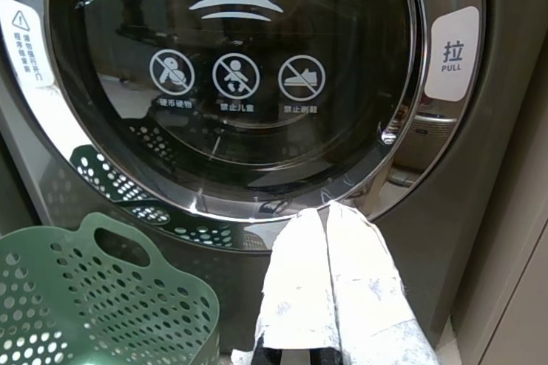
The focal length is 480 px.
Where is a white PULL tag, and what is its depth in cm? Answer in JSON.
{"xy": [454, 52], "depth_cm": 50.5}
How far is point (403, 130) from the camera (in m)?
0.574
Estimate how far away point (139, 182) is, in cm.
64.1
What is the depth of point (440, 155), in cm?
59.5
